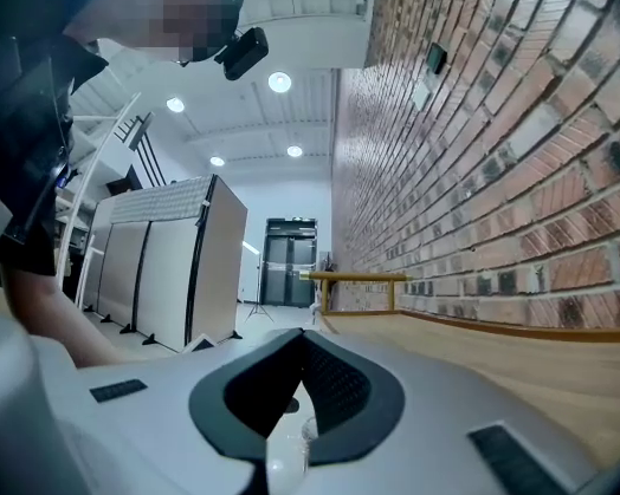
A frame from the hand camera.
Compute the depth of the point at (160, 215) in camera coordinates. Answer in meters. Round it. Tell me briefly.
Roughly 1.7 m from the viewpoint.
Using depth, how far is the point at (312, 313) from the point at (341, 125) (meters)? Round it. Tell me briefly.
About 4.4 m.
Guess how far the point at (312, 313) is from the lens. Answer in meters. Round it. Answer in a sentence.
Its depth is about 4.6 m.
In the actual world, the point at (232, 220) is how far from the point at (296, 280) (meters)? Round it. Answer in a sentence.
That's roughly 4.3 m.
